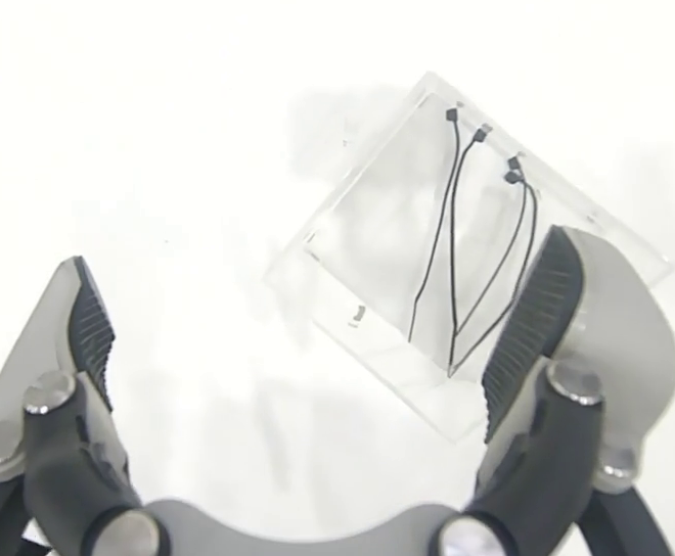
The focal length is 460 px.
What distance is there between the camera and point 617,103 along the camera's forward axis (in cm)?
16.1

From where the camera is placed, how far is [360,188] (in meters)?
0.189

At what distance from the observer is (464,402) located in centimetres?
21.2

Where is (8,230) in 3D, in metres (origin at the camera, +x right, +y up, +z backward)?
(-0.181, 0.027, -0.234)

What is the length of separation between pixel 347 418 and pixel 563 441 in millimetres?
162

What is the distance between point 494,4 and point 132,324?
0.220 metres

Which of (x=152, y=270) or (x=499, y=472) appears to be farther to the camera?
(x=152, y=270)

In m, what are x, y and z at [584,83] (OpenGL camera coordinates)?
(0.086, 0.070, -0.161)

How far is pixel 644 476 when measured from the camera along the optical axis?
20.7 centimetres

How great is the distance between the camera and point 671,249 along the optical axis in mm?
175

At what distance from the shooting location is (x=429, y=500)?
0.767 ft

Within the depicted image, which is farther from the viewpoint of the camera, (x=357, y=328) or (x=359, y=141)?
(x=357, y=328)

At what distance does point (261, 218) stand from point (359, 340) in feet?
0.233

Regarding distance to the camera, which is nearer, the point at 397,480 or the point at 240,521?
the point at 397,480

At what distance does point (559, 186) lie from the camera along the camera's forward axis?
17.4cm

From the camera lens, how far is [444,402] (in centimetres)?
21.4

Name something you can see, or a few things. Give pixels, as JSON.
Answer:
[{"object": "clear flat tray", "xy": [366, 237]}]

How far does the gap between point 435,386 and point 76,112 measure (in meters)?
0.212
